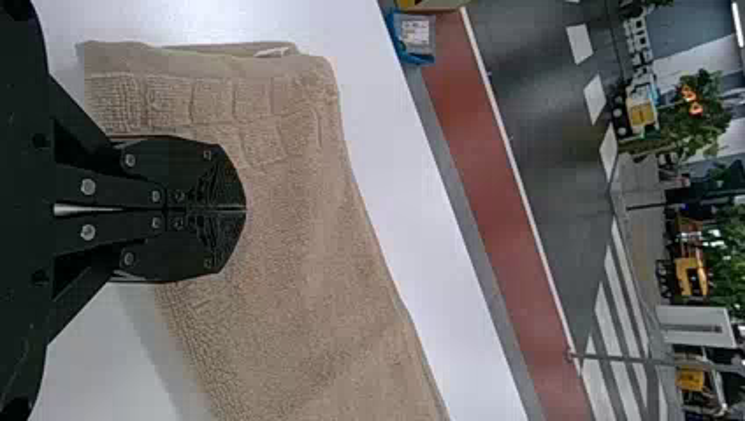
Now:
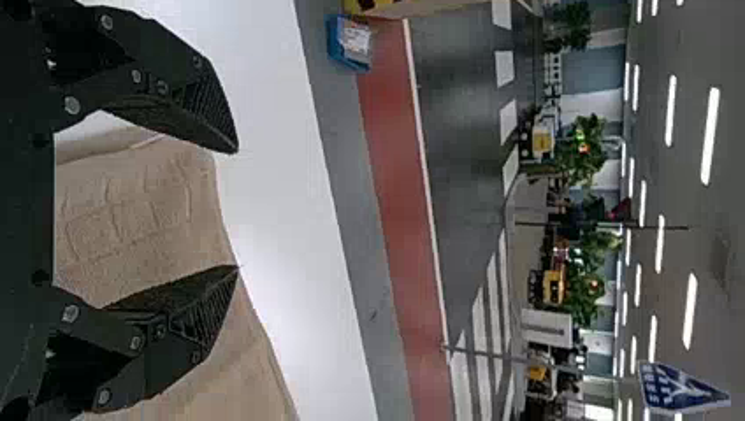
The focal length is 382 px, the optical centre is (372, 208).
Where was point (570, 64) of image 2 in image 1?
[657, 23]
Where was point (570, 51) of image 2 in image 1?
[654, 10]
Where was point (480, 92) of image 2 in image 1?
[558, 74]
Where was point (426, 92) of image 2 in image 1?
[498, 80]
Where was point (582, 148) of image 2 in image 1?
[695, 109]
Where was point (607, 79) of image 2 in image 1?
[709, 29]
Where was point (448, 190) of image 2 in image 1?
[543, 180]
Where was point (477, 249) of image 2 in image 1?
[588, 244]
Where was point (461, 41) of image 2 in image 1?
[526, 22]
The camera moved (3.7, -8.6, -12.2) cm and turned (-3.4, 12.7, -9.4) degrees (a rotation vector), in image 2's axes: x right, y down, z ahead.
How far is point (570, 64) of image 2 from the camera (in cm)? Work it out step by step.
Match in image 1: (657, 23)
Lens distortion: small
With the camera's turn undone = (657, 23) rotated by (3.4, -12.7, 9.4) degrees = (572, 59)
Parallax in y = 59 - 64 = -5 px, too small to triangulate
Depth ≈ 1297.0 cm
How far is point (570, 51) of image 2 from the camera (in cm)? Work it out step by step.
Match in image 1: (654, 10)
Lens distortion: small
With the camera's turn undone = (654, 10) rotated by (3.4, -12.7, 9.4) degrees = (571, 47)
Parallax in y = 47 - 51 = -4 px, too small to triangulate
Depth ≈ 1283.9 cm
